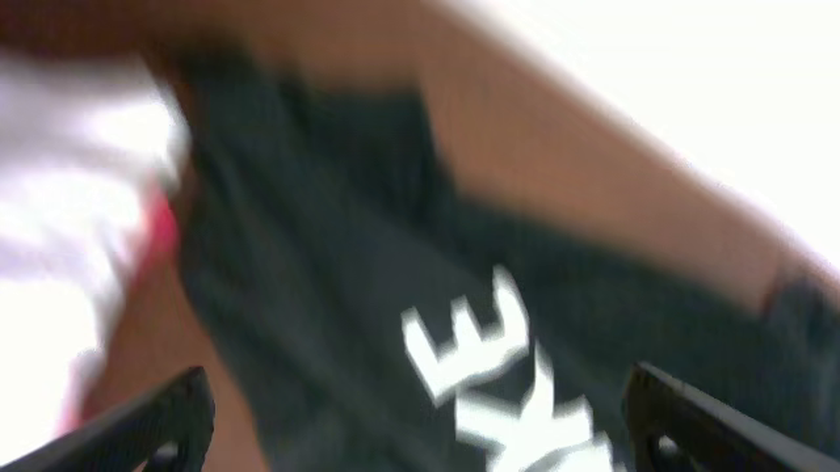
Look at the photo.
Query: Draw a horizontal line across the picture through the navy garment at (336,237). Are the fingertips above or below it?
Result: Below.
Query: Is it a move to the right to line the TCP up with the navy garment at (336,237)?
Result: nope
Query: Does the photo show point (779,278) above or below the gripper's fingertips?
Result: Above.
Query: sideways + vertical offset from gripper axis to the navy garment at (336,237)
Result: 5.8 centimeters to the left, then 5.6 centimeters down.
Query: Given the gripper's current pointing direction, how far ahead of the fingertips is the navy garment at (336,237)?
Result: Approx. 19.0 centimeters.
